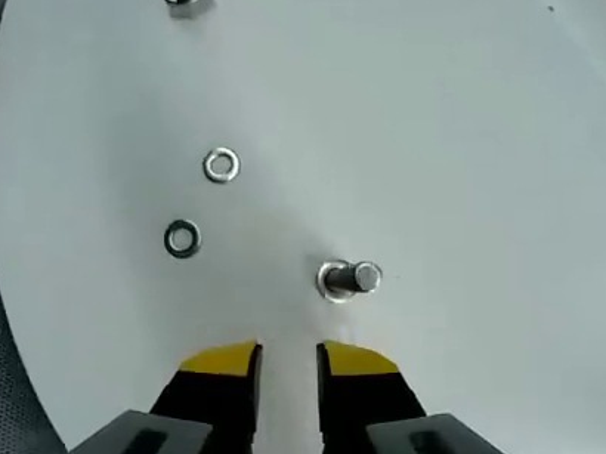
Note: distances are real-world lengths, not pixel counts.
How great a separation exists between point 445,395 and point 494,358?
3.5 centimetres

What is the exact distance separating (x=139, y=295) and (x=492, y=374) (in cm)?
19.5

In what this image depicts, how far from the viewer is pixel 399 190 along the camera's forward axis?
155 millimetres

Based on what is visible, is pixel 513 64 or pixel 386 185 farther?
pixel 513 64

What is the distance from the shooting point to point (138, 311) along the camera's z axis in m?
0.136

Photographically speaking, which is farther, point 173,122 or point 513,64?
point 513,64

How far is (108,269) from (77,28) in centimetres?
20.6

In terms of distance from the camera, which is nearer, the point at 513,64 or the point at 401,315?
the point at 401,315

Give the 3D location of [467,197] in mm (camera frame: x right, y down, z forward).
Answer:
(92, -15, 157)

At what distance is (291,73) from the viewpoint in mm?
165

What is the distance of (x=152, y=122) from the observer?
0.507ft

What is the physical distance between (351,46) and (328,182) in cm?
9.4

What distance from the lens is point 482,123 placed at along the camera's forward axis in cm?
16.8

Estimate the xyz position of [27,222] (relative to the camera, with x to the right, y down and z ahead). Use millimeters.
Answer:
(-170, 1, 138)

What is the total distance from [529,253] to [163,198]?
21.2cm

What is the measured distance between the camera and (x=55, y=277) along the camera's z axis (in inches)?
5.29

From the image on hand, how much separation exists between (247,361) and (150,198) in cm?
10.1

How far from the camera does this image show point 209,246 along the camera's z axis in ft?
0.473

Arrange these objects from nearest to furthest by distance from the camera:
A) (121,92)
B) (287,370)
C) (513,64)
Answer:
(287,370) < (121,92) < (513,64)

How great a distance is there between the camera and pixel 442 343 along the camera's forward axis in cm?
14.2

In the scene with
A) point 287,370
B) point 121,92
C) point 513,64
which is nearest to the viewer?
point 287,370

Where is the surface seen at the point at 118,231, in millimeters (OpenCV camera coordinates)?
(-95, 4, 142)

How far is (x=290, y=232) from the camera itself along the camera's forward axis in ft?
0.485
